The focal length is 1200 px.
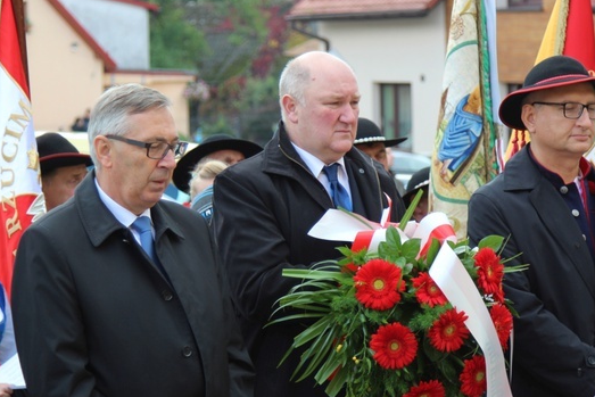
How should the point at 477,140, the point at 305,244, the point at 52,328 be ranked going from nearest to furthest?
the point at 52,328 → the point at 305,244 → the point at 477,140

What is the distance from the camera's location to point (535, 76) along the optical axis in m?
4.64

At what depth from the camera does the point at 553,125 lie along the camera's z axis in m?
4.54

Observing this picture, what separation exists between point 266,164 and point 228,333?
85 cm

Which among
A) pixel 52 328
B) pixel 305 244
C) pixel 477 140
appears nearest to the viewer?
pixel 52 328

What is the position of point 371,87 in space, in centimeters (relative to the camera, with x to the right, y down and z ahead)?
(161, -242, 2616)

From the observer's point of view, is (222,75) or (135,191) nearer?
(135,191)

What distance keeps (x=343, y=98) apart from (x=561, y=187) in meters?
0.91

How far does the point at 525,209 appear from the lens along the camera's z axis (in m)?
4.47

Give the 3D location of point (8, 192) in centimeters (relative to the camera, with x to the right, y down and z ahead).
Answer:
(-144, -3, 606)

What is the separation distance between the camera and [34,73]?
125 feet

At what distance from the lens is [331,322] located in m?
4.02

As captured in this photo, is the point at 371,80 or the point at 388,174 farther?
the point at 371,80

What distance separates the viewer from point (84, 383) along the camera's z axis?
3.51 metres

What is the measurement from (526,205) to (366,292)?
36.1 inches

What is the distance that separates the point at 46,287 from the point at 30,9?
35724 millimetres

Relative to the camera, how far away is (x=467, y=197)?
6.29 m

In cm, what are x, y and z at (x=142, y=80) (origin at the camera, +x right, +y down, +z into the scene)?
(-513, -393, 4029)

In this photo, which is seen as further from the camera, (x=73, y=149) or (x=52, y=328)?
(x=73, y=149)

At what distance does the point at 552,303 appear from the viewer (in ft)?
14.4

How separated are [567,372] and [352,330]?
86 centimetres

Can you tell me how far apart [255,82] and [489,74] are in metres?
50.7

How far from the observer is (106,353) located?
11.8 feet
